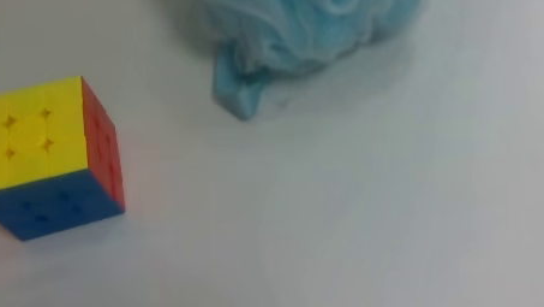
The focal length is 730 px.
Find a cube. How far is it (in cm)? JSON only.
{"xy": [45, 146], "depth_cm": 29.1}
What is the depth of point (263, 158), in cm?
33.9
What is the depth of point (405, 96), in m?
0.350
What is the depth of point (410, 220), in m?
0.320
